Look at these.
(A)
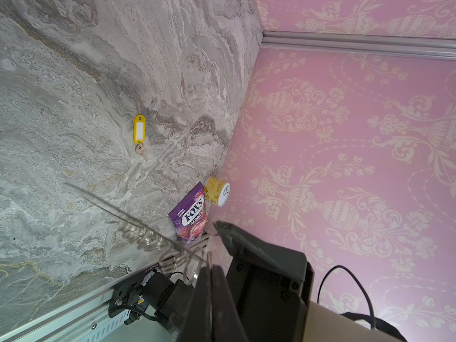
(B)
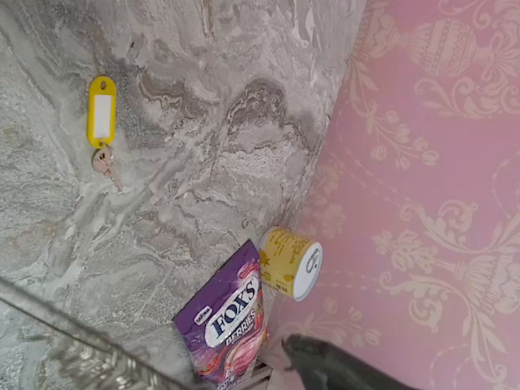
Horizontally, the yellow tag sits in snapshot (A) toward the left.
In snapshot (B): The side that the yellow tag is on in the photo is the left.
